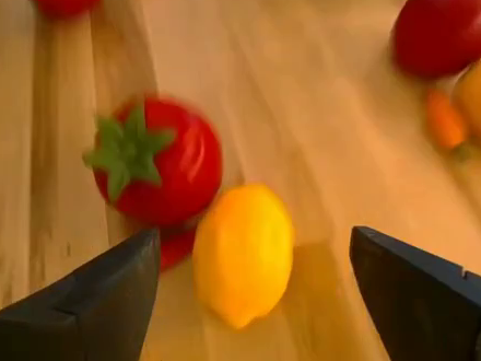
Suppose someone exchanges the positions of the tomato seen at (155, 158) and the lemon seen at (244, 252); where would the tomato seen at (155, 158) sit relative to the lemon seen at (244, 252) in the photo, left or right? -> Right
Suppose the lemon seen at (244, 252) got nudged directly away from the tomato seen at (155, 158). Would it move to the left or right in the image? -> Right
